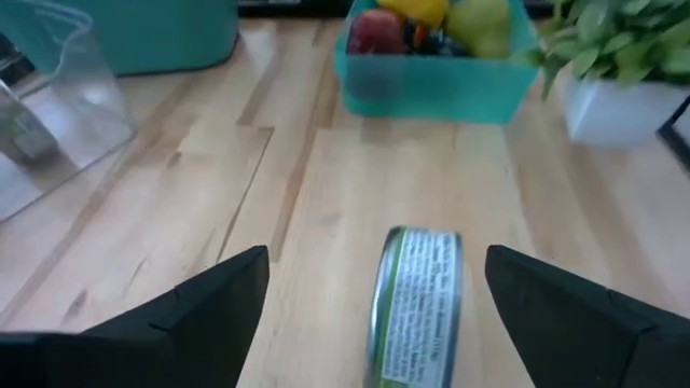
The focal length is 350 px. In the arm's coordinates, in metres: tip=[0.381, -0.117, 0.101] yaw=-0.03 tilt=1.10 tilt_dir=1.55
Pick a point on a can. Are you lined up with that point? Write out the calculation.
Can: at (416, 308)
Spot straight below the gripper: (375, 315)
Error right in the picture ≈ 0.016 m
Error up in the picture ≈ 0.000 m
Picture right, in the arm's axes = (cos(yaw), sin(yaw)) = (cos(-0.03), sin(-0.03)) = (1.000, -0.030)
Picture up, in the arm's axes = (-sin(yaw), cos(yaw)) = (0.030, 1.000)
Move = error right × picture right + error up × picture up = 0.016 × (1.000, -0.030) + 0.000 × (0.030, 1.000) = (0.016, 0.000) m
Target = tip + move = (0.381, -0.117) + (0.016, 0.000) = (0.397, -0.117) m
Length of the move = √(0.016² + 0.000²) = 0.016 m
Lined up (within 0.02 m)? 0.016 < 0.02, so yes
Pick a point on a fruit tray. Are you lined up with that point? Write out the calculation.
Fruit tray: at (431, 80)
Spot straight below the gripper: (375, 315)
Error right in the picture ≈ 0.064 m
Error up in the picture ≈ 0.232 m
Picture right, in the arm's axes = (cos(yaw), sin(yaw)) = (cos(-0.03), sin(-0.03)) = (1.000, -0.030)
Picture up, in the arm's axes = (-sin(yaw), cos(yaw)) = (0.030, 1.000)
Move = error right × picture right + error up × picture up = 0.064 × (1.000, -0.030) + 0.232 × (0.030, 1.000) = (0.071, 0.230) m
Target = tip + move = (0.381, -0.117) + (0.071, 0.230) = (0.452, 0.113) m
Length of the move = √(0.071² + 0.230²) = 0.241 m
Lined up (within 0.02 m)? 0.241 ≥ 0.02, so no
